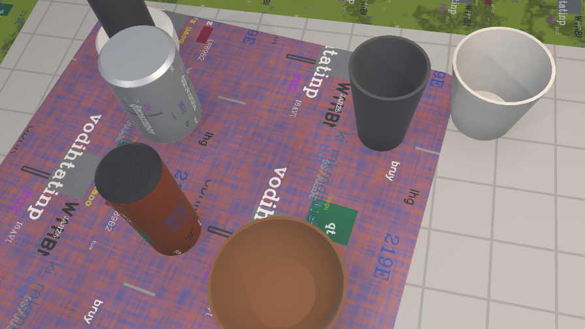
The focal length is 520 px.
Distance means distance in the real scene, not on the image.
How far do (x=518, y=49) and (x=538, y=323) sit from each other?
254 mm

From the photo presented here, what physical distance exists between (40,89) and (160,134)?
0.614ft

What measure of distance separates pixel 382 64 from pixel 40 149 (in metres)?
0.382

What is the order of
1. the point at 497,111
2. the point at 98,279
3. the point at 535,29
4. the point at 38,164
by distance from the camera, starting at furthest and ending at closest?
1. the point at 535,29
2. the point at 38,164
3. the point at 98,279
4. the point at 497,111

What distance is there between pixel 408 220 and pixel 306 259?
10.6 centimetres

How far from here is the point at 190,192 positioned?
53.2 centimetres

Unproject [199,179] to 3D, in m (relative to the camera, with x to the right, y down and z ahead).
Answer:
(-0.097, 0.015, 0.539)

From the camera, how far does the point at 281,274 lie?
18.90 inches

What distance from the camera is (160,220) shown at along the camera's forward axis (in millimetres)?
427

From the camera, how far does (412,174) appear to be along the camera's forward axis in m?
0.520

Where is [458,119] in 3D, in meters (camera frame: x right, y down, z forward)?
(0.167, -0.046, 0.523)

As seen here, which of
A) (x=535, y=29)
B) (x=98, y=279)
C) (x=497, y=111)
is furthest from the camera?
(x=535, y=29)

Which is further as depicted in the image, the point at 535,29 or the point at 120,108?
the point at 535,29

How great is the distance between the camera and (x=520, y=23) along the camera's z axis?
1.357m

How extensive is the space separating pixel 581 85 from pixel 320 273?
34.7 centimetres

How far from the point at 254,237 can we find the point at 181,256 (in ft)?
0.258

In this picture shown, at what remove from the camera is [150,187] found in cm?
38.9

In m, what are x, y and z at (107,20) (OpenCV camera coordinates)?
(-0.194, -0.151, 0.541)

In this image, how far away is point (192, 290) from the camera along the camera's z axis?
48.4cm

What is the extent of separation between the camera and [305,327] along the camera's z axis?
1.476ft

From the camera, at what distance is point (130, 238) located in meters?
0.514

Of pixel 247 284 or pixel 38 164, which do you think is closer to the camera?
pixel 247 284

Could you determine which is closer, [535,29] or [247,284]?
[247,284]
